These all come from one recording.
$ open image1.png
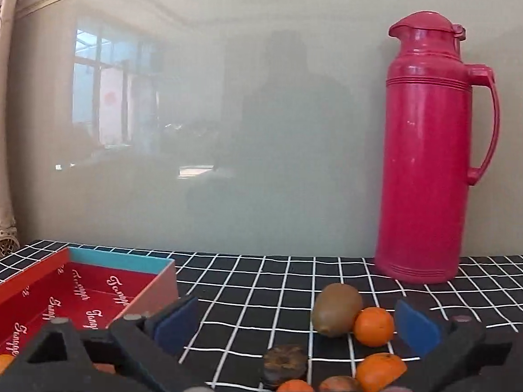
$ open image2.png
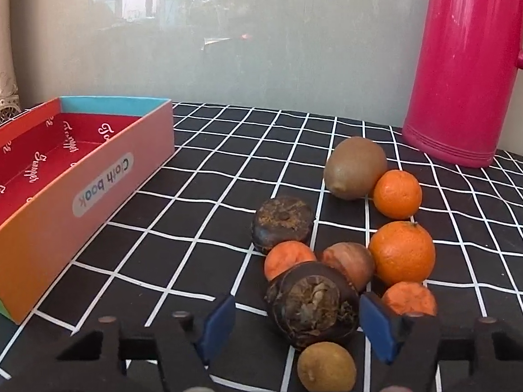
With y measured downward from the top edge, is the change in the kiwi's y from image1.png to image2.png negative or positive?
negative
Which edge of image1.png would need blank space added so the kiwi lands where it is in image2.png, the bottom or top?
bottom
